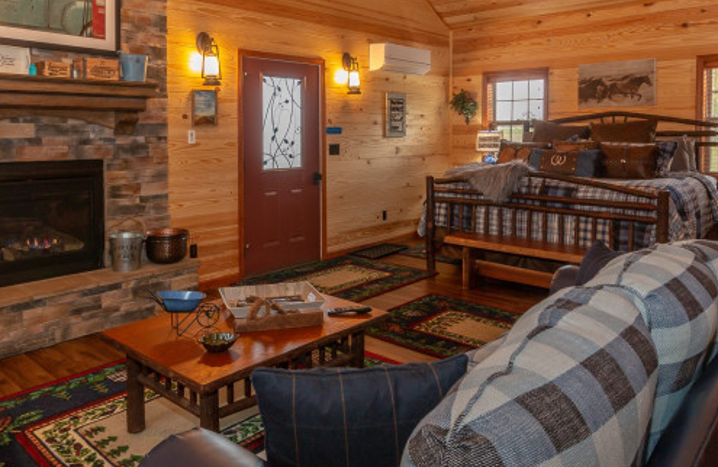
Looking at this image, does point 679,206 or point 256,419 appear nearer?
point 256,419

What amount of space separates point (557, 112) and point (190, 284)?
487cm

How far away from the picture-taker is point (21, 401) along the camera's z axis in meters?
2.84

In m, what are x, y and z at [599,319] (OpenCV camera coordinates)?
(0.40, 0.14, 1.09)

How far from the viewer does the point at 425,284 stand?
207 inches

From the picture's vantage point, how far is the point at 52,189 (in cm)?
376

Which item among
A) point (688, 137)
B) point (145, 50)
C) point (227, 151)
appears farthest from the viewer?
point (688, 137)

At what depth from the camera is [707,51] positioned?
6.21m

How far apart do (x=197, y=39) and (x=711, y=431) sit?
451cm

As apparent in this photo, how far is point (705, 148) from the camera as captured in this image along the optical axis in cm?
639

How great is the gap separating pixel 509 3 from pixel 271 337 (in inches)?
229

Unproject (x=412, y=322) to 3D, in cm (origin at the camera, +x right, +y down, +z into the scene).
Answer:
(35, 61, 424)

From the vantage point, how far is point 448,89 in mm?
7943

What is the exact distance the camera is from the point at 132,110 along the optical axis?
13.1 ft

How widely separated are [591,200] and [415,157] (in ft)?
9.98

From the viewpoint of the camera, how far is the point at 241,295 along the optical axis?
287 centimetres

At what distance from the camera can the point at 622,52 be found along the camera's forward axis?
6652 mm

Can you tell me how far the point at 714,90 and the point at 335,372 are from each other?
651cm

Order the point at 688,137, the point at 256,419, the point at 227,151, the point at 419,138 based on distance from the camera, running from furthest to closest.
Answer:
the point at 419,138
the point at 688,137
the point at 227,151
the point at 256,419

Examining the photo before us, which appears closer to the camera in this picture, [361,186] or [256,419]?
[256,419]

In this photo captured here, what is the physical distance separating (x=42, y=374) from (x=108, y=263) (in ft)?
3.64

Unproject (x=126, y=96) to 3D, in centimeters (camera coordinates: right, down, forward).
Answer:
(-158, -93, 385)

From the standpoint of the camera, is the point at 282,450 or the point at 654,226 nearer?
the point at 282,450
